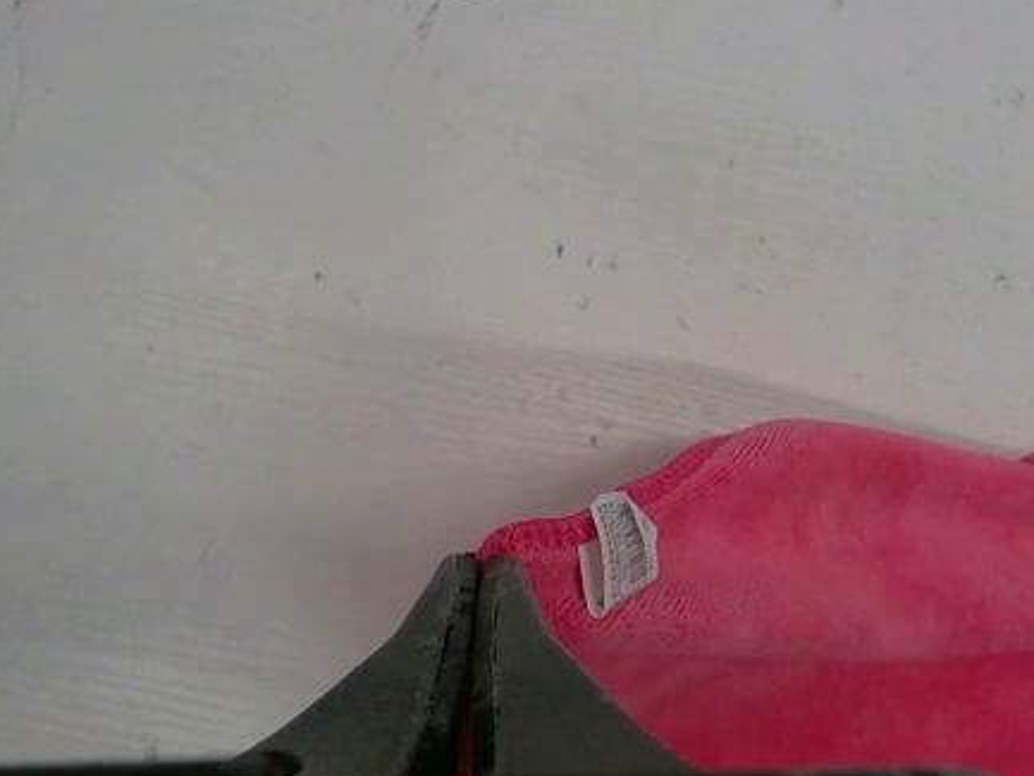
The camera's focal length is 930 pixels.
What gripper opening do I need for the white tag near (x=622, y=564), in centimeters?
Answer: 2.5
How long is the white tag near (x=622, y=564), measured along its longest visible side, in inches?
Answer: 1.4
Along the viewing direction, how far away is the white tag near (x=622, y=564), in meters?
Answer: 0.289
